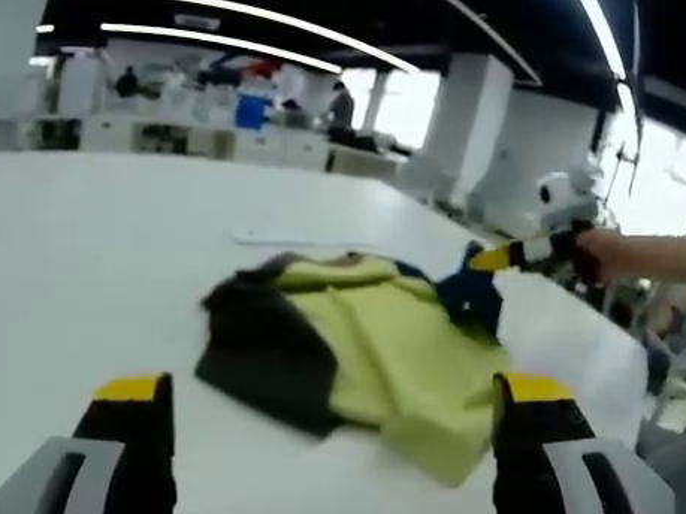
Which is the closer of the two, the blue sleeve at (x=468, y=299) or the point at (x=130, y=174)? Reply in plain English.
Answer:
The blue sleeve at (x=468, y=299), by the look of it.
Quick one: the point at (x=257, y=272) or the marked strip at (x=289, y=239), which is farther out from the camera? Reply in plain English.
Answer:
Looks like the marked strip at (x=289, y=239).
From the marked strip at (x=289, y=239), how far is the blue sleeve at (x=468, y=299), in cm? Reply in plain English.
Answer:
approx 30.6 cm
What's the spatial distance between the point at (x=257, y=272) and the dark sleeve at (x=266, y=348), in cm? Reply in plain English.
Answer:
Somewhere around 11.7 cm.
